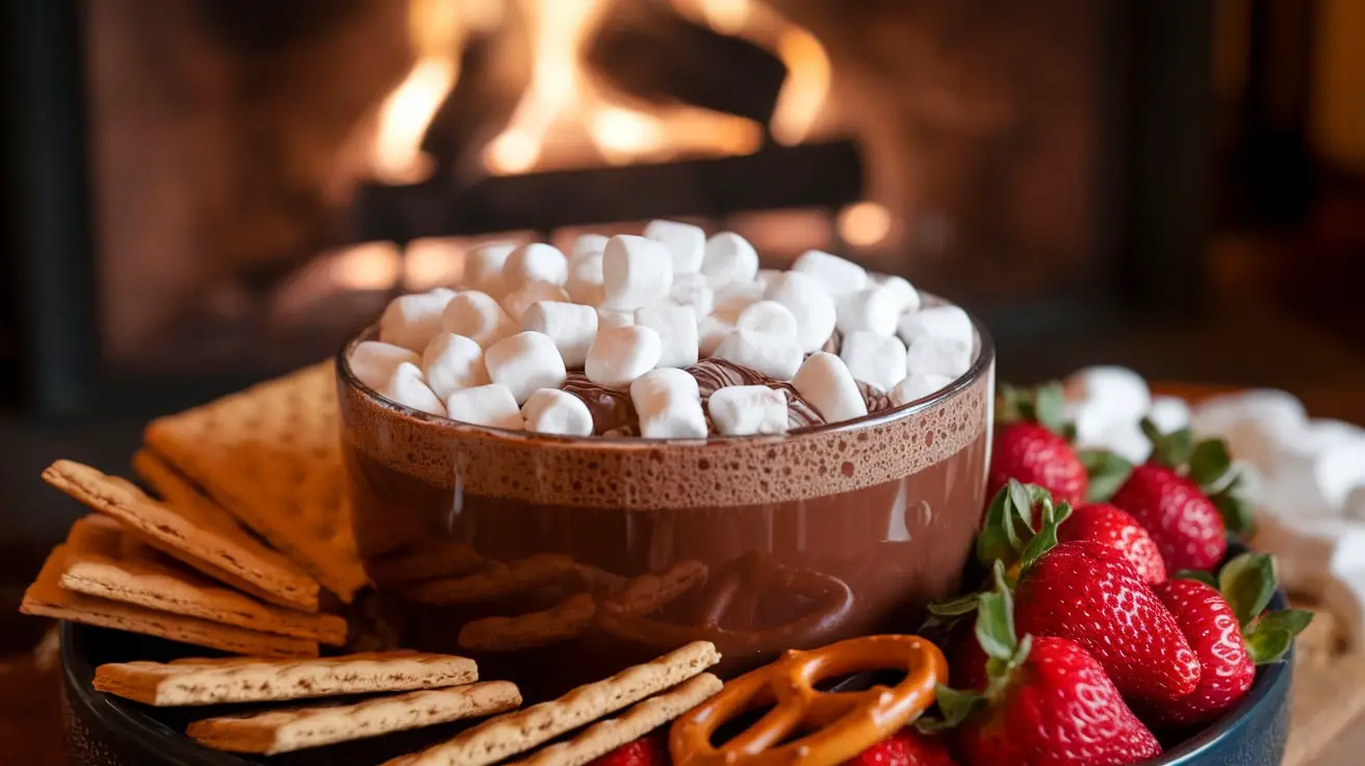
Going straight from the red strawberry seen at <1107, 618> to the mini marshmallow seen at <761, 354> covers 8.5 centimetres.
The vector from the pile of mini marshmallows seen at <661, 336> to the graham cracker seen at <280, 678> has a length of 10.0 centimetres.
The z-distance from the camera to the graham cracker seen at <280, 678> is 40.4 centimetres.
From where the picture was taken, the mini marshmallow seen at <761, 354> is about 42.7 centimetres away.
Measured from the camera, the red strawberry seen at <1107, 618> is 41.4 centimetres away.
Along the camera's viewing axis, the pile of mini marshmallows seen at <661, 336> is 43.0 centimetres out.
Checking the point at <1031, 463> against the point at <797, 581>, the one with less depth is the point at <797, 581>.
